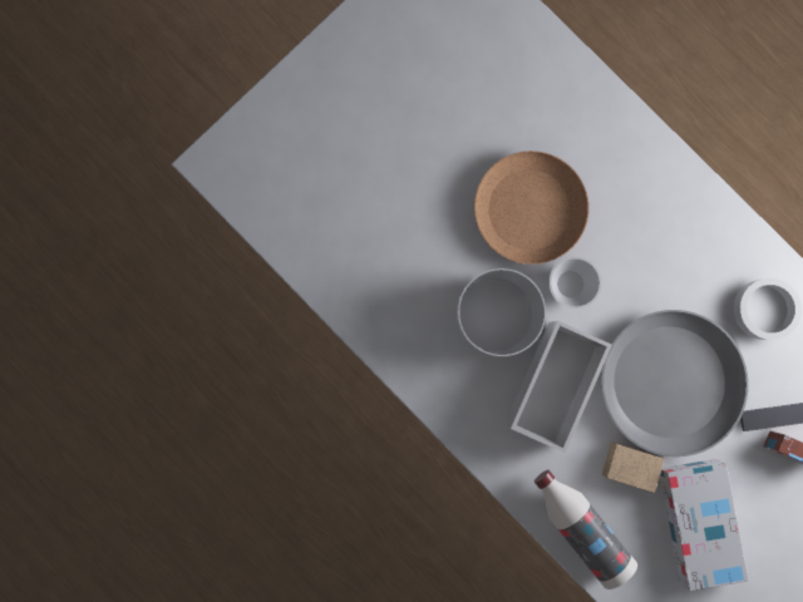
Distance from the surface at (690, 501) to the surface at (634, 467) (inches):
4 inches
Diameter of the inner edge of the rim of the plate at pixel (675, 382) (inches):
9 inches
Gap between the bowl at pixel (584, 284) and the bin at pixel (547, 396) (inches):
1 inch
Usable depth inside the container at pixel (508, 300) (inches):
3 inches
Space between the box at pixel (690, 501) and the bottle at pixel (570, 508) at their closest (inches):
3 inches
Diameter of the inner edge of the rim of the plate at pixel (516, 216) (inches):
7 inches
